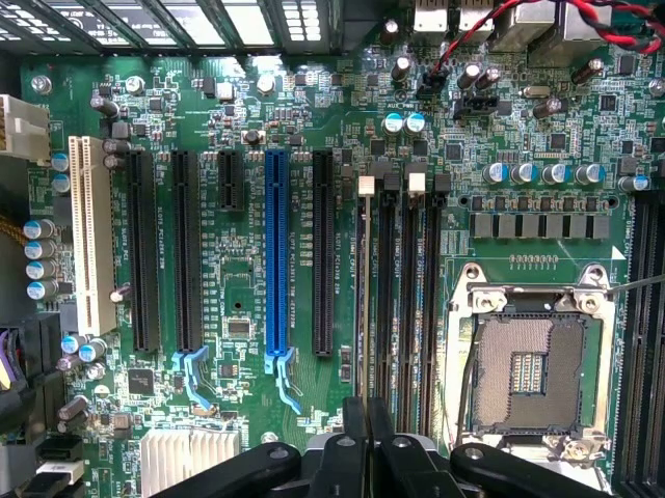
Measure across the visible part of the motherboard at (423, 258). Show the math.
Real size ≈ 26.6 cm
Endpoints: (56, 265), (630, 255)
Apparent size = √((630 - 56)² + (265 - 255)²) = 574 px
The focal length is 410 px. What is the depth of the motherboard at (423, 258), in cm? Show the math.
Depth = focal length × real size / apparent size = 410 × 26.6 / 574 = 19.0 cm
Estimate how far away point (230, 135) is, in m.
0.184
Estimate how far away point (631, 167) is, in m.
0.180
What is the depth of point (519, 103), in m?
0.181
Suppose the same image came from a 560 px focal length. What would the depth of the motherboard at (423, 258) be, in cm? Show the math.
Depth = focal length × real size / apparent size = 560 × 26.6 / 574 = 26.0 cm
